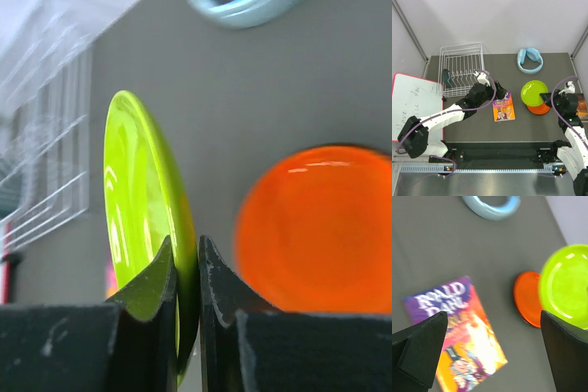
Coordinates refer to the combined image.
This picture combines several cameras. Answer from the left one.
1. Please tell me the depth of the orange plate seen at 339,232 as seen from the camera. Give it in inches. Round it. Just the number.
10
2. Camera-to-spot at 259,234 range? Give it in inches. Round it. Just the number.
11
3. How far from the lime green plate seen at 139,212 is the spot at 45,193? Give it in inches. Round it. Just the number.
19
